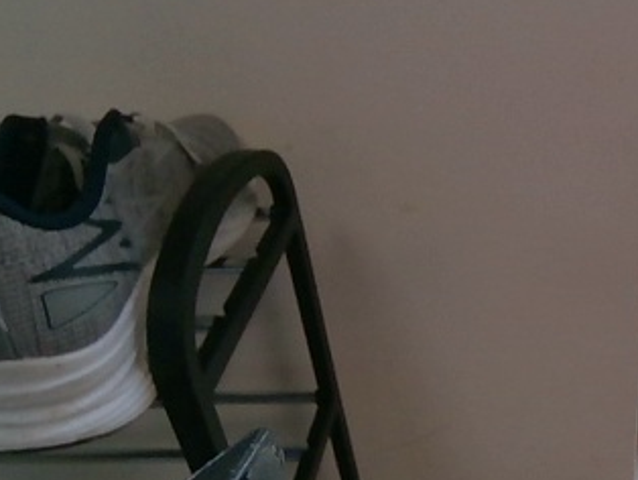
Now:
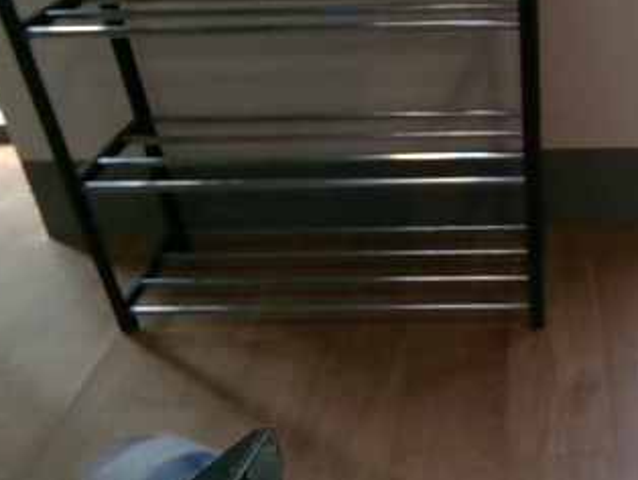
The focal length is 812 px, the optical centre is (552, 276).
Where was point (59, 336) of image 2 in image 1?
hidden
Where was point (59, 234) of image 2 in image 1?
hidden
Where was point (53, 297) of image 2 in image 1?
hidden
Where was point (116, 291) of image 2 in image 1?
hidden
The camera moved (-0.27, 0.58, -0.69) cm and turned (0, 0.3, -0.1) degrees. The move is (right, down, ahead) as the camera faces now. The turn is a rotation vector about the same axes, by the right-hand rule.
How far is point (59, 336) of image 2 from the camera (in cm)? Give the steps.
Match in image 1: hidden, so can't triangulate
Estimated depth ≈ 93.1 cm
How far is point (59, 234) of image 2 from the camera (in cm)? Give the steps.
Match in image 1: hidden, so can't triangulate
Estimated depth ≈ 112.4 cm
